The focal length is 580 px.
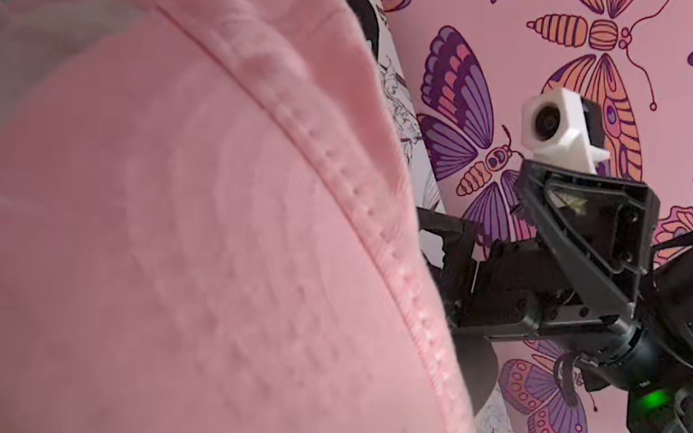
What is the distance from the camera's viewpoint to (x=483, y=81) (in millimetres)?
755

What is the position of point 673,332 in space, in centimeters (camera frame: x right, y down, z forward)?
(20.1, 6.5, 31.9)

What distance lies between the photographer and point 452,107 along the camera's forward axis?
782mm

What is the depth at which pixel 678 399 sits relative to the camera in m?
0.319

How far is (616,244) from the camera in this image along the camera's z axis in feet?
0.876

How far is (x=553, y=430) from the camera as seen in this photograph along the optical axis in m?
0.747

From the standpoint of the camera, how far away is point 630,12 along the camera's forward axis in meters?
0.649

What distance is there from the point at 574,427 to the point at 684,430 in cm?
45.7

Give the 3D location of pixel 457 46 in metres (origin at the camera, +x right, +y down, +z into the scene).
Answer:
(0.147, -0.200, 0.770)

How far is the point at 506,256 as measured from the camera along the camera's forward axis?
358 mm

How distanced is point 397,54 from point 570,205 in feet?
1.694

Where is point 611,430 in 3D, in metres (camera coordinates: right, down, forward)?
(0.357, 0.270, 0.703)

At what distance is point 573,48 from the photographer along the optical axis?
0.688 m

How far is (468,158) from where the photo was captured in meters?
0.778

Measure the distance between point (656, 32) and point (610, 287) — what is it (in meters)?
0.501
